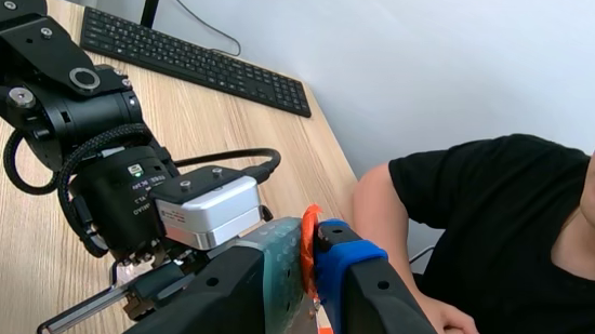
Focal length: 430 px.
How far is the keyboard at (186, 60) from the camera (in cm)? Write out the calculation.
True size: about 40.9 cm
Endpoints: (83, 26), (306, 101)
Size in pixels = sqrt((306 - 83)^2 + (101 - 26)^2) = 235 px
Distance = focal length * true size / size in pixels = 430 * 40.9 / 235 = 74.8 cm
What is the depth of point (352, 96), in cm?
97.0
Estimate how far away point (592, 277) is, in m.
0.535
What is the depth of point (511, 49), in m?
0.826
